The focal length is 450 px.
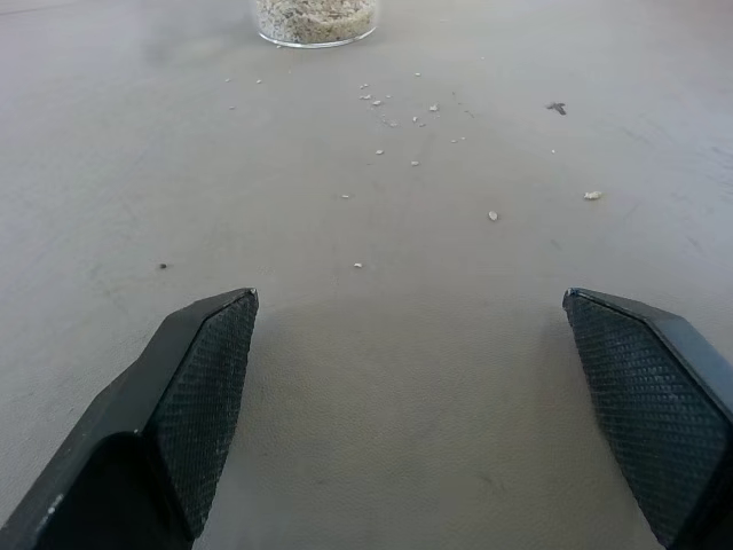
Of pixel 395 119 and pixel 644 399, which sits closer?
pixel 644 399

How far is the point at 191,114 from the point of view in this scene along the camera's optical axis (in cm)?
16.6

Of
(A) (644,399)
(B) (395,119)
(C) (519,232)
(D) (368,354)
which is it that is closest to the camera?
(A) (644,399)

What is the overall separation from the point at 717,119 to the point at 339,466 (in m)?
0.175

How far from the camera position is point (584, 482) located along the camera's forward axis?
0.267 feet

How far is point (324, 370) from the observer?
97mm

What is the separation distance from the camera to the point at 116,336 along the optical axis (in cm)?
10.3

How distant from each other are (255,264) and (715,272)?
117 millimetres

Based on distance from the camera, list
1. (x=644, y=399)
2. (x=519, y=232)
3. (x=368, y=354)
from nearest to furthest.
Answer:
1. (x=644, y=399)
2. (x=368, y=354)
3. (x=519, y=232)

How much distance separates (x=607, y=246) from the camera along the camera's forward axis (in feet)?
0.392

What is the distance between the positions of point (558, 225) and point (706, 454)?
0.076 meters

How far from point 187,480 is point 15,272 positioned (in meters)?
0.088

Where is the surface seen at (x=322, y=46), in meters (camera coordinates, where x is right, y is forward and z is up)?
(-0.021, 0.202, 0.104)

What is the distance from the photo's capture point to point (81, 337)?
0.103 m

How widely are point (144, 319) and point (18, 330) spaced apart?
29 mm

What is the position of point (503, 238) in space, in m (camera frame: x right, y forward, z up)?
(0.037, 0.122, 0.010)

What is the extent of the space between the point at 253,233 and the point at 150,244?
0.028 metres

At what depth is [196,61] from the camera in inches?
7.65

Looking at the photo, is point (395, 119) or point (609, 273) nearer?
point (609, 273)

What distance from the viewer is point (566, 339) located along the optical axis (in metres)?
0.103

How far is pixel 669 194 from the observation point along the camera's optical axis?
133 millimetres

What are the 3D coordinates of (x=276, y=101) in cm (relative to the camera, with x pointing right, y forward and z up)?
(-3.5, 17.1, 6.7)
